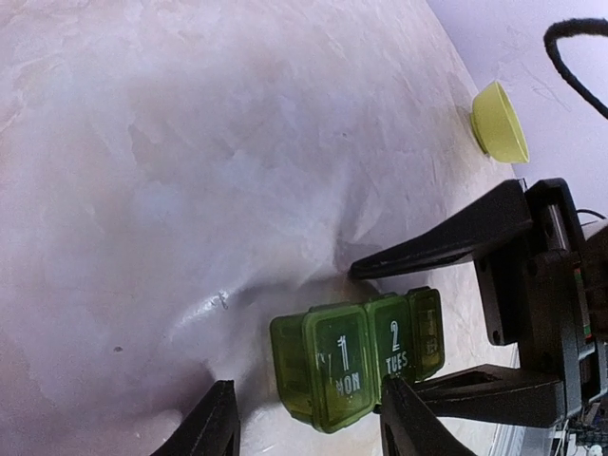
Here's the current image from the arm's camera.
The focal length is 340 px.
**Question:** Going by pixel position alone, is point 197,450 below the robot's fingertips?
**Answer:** Yep.

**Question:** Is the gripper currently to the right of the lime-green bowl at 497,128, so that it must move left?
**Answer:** Nope

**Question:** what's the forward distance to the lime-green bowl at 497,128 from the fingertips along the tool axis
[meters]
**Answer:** Moving straight along its axis, the tool tip reaches the level of the lime-green bowl at 497,128 after 0.289m.

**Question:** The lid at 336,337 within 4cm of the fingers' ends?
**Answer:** Yep

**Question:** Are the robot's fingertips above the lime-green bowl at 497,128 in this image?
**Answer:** Nope.

